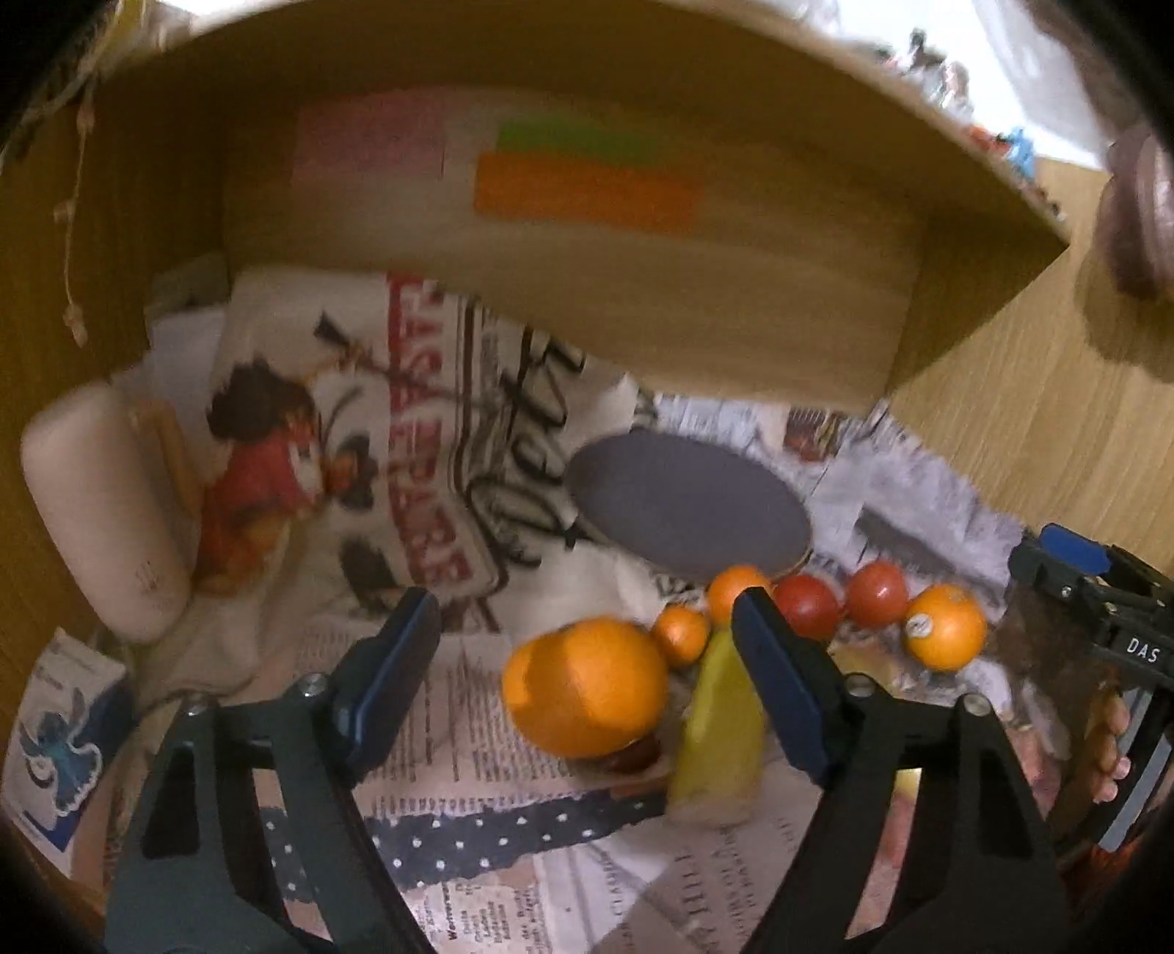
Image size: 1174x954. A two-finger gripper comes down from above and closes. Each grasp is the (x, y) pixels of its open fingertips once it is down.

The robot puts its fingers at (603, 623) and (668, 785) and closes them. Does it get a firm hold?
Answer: Yes

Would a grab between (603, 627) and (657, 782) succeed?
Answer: Yes

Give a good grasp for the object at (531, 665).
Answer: [[479, 705], [677, 686]]

